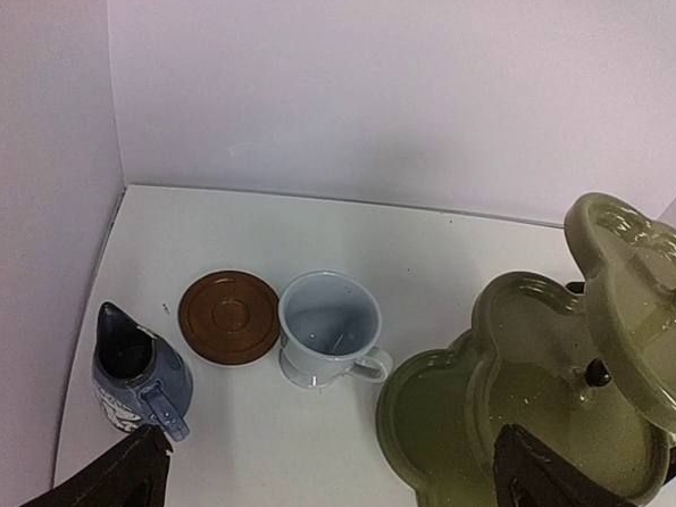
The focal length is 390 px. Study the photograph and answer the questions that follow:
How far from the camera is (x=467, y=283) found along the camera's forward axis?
0.509 meters

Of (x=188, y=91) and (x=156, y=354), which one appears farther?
(x=188, y=91)

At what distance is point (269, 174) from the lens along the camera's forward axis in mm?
532

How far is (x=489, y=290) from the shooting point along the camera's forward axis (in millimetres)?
314

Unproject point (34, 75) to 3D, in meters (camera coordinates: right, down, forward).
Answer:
(-0.235, -0.138, 0.212)

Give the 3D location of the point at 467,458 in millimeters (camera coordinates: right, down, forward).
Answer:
(133, 209, 341)

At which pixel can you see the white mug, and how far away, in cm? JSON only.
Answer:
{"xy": [327, 327], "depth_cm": 36.9}

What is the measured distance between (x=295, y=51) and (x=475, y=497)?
51.5 centimetres

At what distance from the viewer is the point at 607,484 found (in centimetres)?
21.0

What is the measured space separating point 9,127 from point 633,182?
93.3 centimetres

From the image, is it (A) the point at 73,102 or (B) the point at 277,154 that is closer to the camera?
(A) the point at 73,102

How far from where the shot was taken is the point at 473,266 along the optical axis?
0.535 metres

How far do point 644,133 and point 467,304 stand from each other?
476 mm

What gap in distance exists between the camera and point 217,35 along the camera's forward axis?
1.223 feet

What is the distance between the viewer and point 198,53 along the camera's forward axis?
38.4 centimetres

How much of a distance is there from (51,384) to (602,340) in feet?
1.360

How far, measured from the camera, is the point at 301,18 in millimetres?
372

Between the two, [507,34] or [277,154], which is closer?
[507,34]
